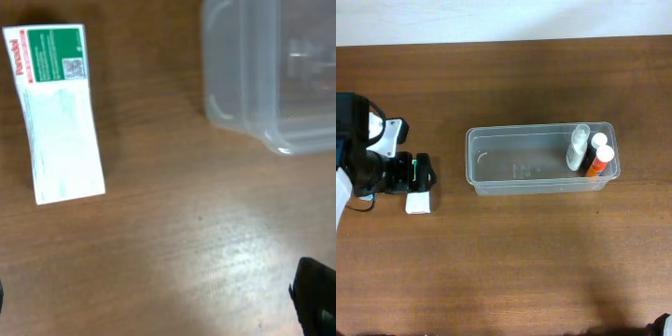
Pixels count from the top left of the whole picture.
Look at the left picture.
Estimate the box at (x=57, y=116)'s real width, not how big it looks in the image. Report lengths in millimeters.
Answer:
45
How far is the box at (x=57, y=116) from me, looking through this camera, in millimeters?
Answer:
207
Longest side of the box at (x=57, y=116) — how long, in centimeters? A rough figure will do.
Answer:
12
